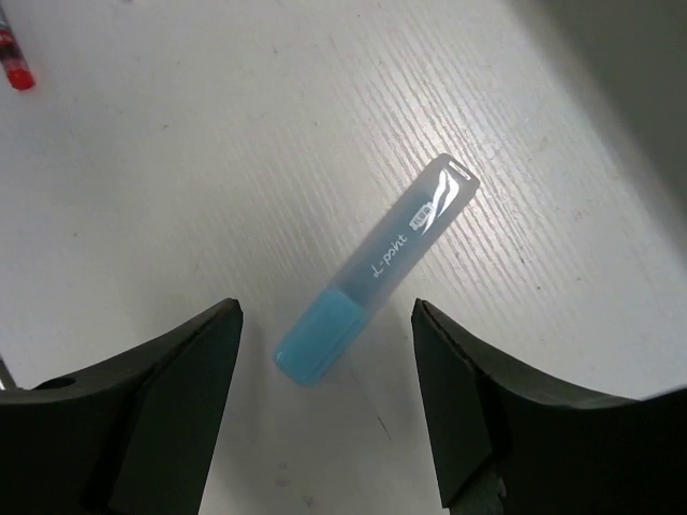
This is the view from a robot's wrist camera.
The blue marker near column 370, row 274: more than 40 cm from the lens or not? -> no
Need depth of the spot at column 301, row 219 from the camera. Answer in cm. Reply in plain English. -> About 19.3 cm from the camera.
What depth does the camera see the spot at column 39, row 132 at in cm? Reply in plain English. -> The camera is 20.5 cm from the spot at column 39, row 132.
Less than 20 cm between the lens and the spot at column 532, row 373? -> yes
